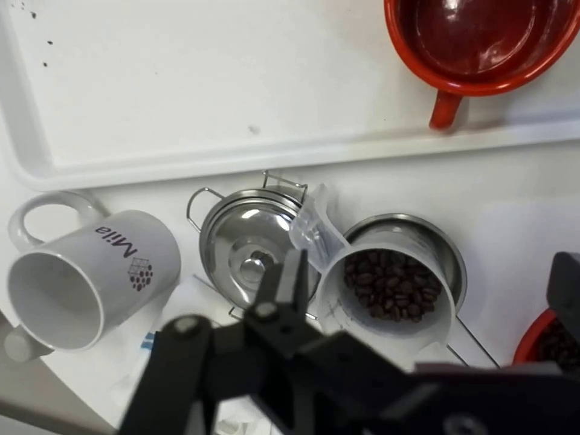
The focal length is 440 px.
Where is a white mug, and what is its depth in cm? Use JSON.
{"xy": [86, 277], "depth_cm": 29.5}
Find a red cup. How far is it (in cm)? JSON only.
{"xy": [478, 46], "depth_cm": 28.3}
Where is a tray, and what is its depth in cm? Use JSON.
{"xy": [148, 89], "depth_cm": 34.7}
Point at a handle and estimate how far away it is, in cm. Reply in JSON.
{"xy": [25, 240], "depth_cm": 31.9}
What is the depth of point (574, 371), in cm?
30.3
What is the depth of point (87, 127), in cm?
36.9
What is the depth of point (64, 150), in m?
0.381
